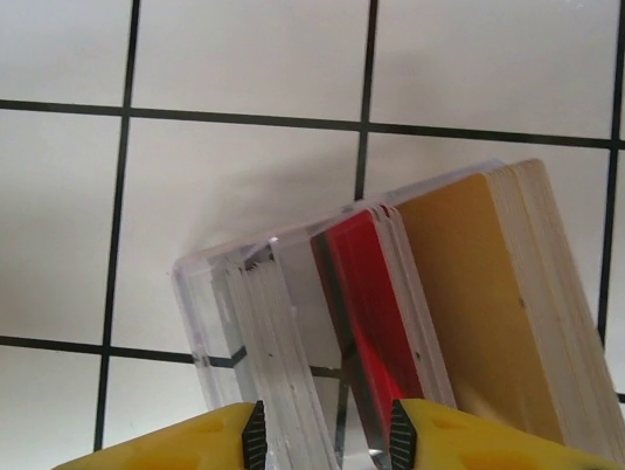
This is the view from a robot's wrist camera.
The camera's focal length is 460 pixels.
Input: I need to know: is the spot at (523, 227) nearer the camera than the spot at (314, 126) is?
(A) No (B) Yes
Output: B
Input: Find the distance between the spot at (70, 211) and the camera.
(A) 325 mm (B) 542 mm (C) 195 mm (D) 117 mm
Output: C
Input: So how far away from us is the spot at (339, 64) in this picture?
(A) 191 mm (B) 131 mm
Output: A
Input: Find the depth of the spot at (123, 316).
(A) 119 mm (B) 191 mm (C) 305 mm (D) 489 mm
Output: B
Input: Is the spot at (53, 389) less than 400 mm out from the lens?
(A) Yes (B) No
Output: A
Input: How far from the camera would you say the spot at (168, 5) is?
(A) 290 mm (B) 627 mm (C) 197 mm (D) 426 mm
Output: C
Input: How far do you reckon the spot at (168, 5) is from the spot at (70, 211)?
(A) 96 mm (B) 65 mm
Output: A
